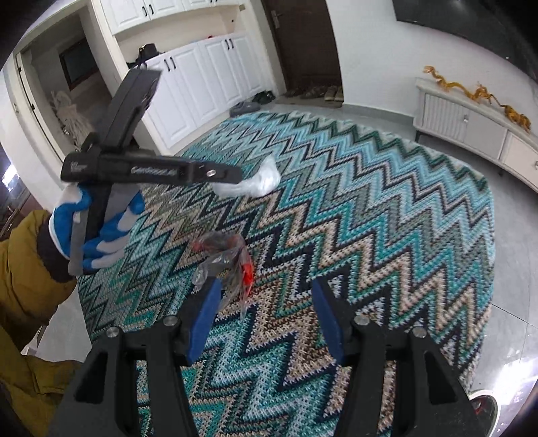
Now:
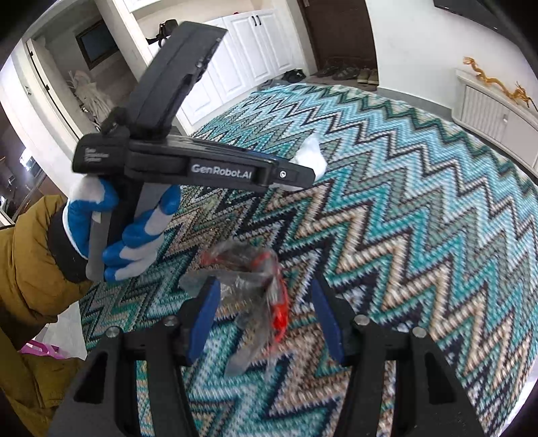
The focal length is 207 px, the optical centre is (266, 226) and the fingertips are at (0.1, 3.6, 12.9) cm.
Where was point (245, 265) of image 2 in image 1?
[224, 247]
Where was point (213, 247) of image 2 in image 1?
[199, 238]
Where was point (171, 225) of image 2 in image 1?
[165, 230]
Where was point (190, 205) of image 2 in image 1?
[179, 214]
